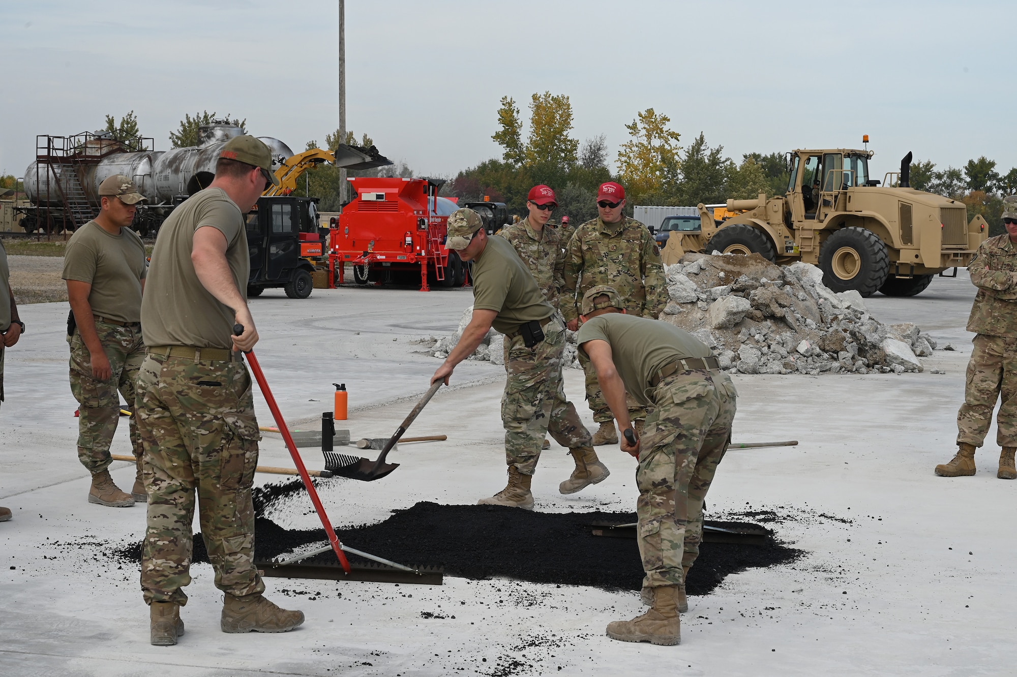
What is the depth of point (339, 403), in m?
8.875
